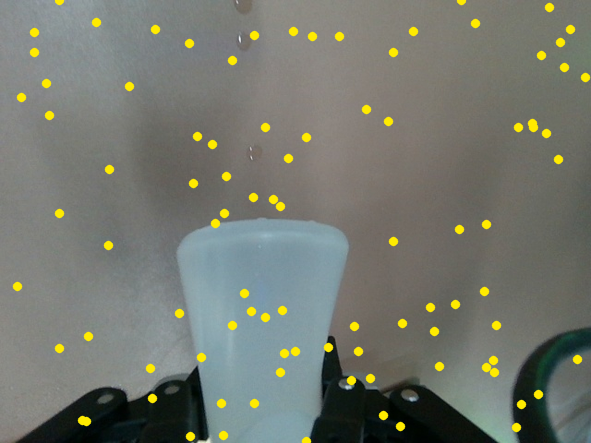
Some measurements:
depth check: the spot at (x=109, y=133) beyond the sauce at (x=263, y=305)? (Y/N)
Y
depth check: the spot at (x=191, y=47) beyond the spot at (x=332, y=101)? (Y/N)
N
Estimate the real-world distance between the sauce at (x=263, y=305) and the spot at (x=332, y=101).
19.6 cm
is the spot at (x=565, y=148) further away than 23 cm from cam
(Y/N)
Y
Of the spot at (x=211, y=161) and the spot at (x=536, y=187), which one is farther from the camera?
the spot at (x=536, y=187)
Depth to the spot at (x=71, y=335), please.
25.6 cm
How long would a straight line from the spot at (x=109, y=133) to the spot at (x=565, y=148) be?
46.1 cm
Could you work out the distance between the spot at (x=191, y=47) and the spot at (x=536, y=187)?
39.9 cm
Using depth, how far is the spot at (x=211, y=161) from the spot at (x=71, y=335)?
16.2 cm
